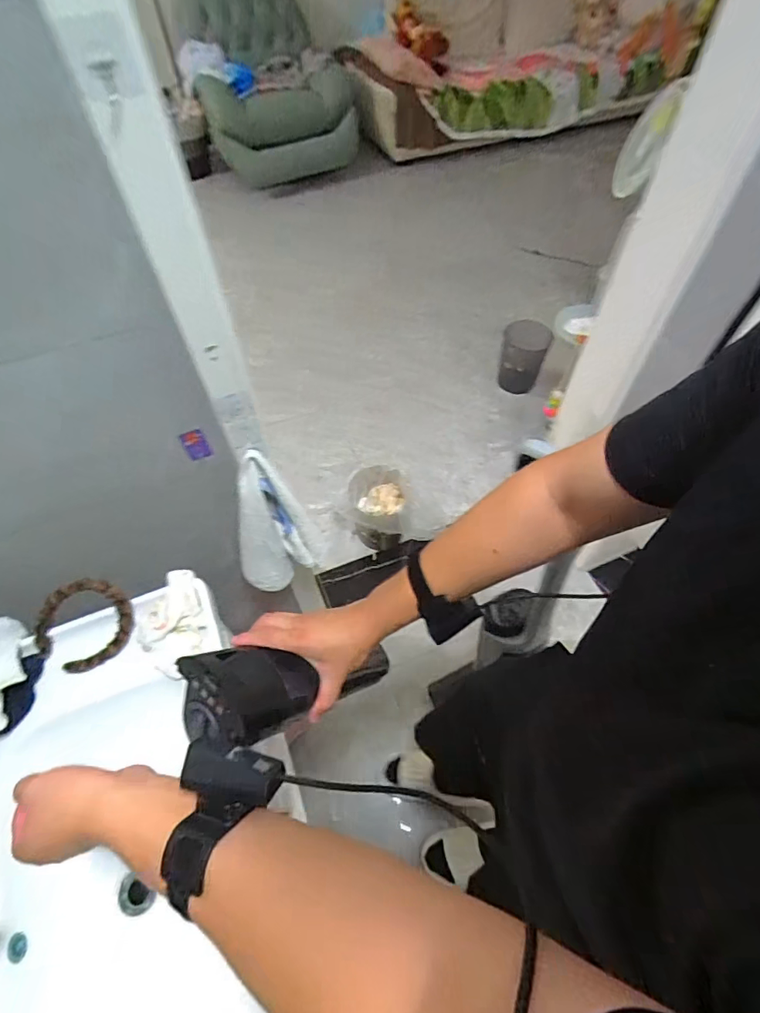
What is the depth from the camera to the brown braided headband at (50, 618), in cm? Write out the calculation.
Opposite edges: (34, 628), (134, 627)
True size across the view ≈ 16.6 cm
Apparent size = √((134 - 34)² + (628 - 627)²) = 100 px
Focal length ≈ 470 px
Distance = focal length · true size / apparent size = 470 · 16.6 / 100 = 78.0 cm
